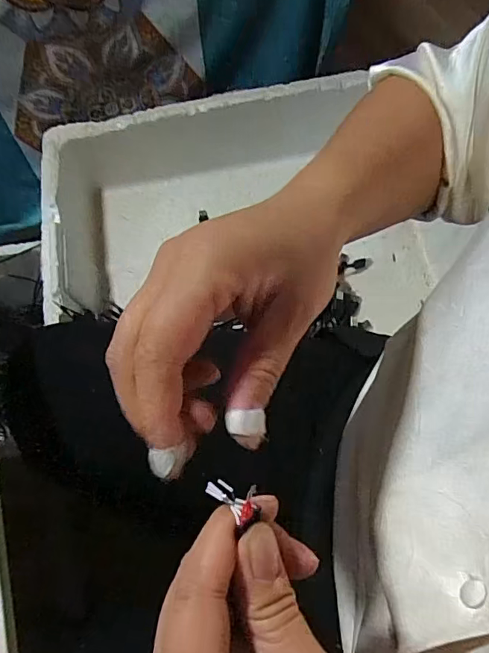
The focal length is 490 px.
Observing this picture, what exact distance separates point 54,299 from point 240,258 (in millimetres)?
508

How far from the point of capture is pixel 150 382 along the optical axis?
175 mm

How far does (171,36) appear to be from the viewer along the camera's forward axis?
2.323ft

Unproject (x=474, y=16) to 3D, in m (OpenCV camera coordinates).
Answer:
(0.570, -0.771, 1.219)

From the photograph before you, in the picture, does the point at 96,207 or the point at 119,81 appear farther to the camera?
the point at 96,207

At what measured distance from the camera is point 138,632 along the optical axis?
1.477 ft

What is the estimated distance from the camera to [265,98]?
71.0cm

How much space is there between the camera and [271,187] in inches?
33.29

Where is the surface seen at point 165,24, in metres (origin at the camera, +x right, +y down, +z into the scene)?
(-0.114, -0.431, 0.688)

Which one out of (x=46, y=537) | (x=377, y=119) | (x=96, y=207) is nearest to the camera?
(x=377, y=119)

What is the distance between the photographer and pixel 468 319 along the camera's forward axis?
0.780 ft

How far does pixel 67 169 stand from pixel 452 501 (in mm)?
720

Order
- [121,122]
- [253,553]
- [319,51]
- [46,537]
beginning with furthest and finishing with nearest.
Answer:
[319,51]
[121,122]
[46,537]
[253,553]

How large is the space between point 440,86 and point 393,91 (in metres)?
0.032

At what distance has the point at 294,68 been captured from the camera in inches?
35.03

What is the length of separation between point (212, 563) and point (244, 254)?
109 millimetres

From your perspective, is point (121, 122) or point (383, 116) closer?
point (383, 116)

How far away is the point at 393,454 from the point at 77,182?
0.687 meters

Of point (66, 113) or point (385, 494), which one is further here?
point (66, 113)

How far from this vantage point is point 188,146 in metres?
0.766

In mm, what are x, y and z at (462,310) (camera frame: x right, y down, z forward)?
(105, -8, 241)

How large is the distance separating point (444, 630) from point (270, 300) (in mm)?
147

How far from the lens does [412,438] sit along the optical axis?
24.5 centimetres
